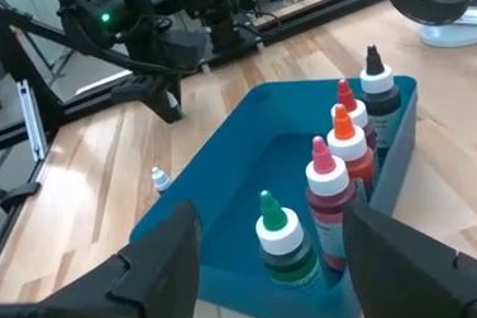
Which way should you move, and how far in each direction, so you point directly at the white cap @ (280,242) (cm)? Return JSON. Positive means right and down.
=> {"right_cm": 1.7, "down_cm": 8.6}
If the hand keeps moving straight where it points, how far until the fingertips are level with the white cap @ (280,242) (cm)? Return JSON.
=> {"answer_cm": 11.7}
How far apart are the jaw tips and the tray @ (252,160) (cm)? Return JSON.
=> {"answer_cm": 37.2}
